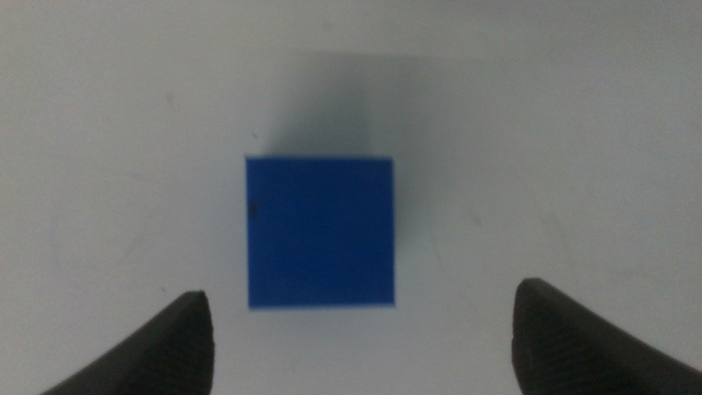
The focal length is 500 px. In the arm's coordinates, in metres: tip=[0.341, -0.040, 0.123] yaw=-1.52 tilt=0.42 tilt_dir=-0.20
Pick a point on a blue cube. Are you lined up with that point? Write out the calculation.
Blue cube: at (320, 198)
Spot straight below the gripper: (352, 288)
Offset right in the picture ≈ -0.009 m
Offset up in the picture ≈ 0.032 m
Picture right, in the arm's axes = (cos(yaw), sin(yaw)) = (cos(-1.52), sin(-1.52)) = (0.051, -0.999)
Picture up, in the arm's axes = (-sin(yaw), cos(yaw)) = (0.999, 0.051)
Move = offset right × picture right + offset up × picture up = -0.009 × (0.051, -0.999) + 0.032 × (0.999, 0.051) = (0.032, 0.011) m
New position = tip + move = (0.341, -0.040) + (0.032, 0.011) = (0.373, -0.029) m
Length of the move = √(0.032² + 0.011²) = 0.034 m
Lined up (within 0.02 m)? 0.034 ≥ 0.02, so no
